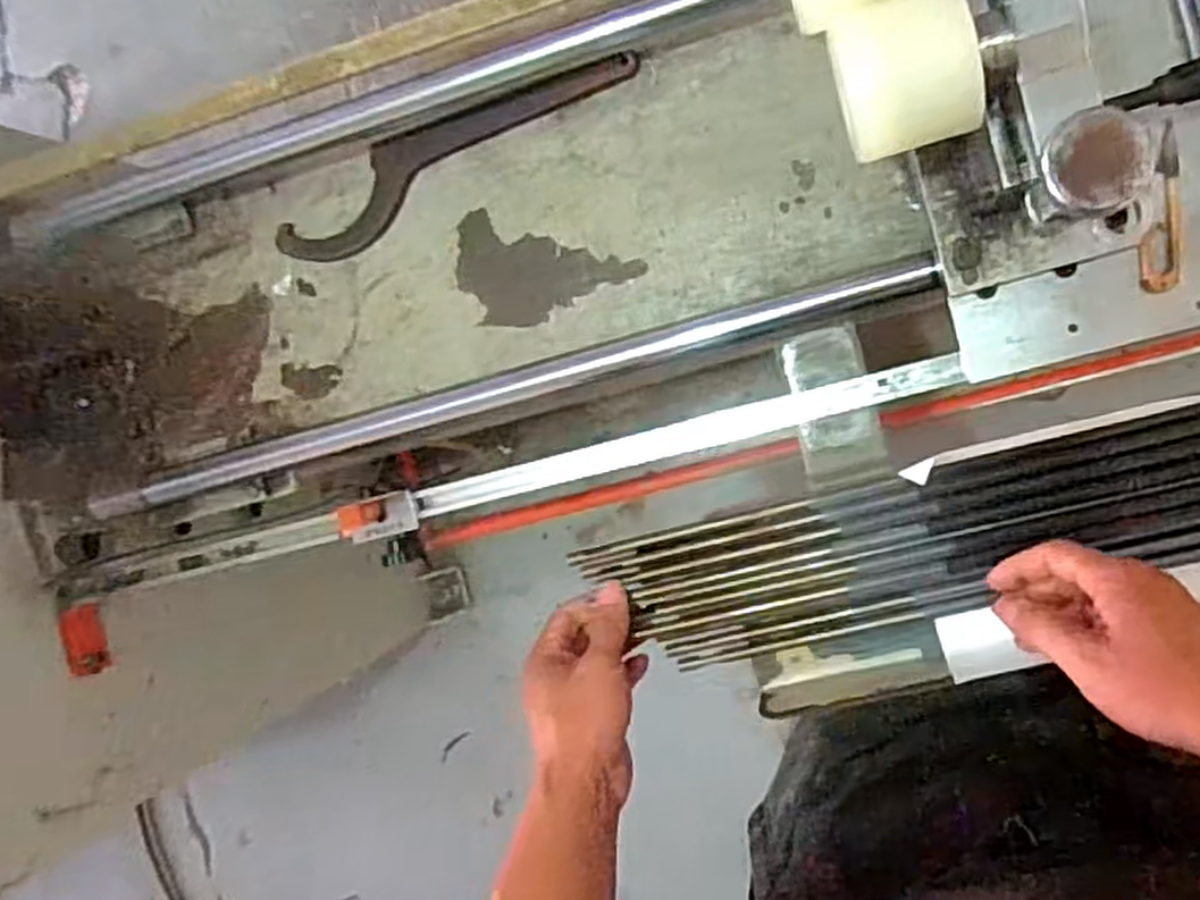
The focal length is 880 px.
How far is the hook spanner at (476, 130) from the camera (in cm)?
69.8
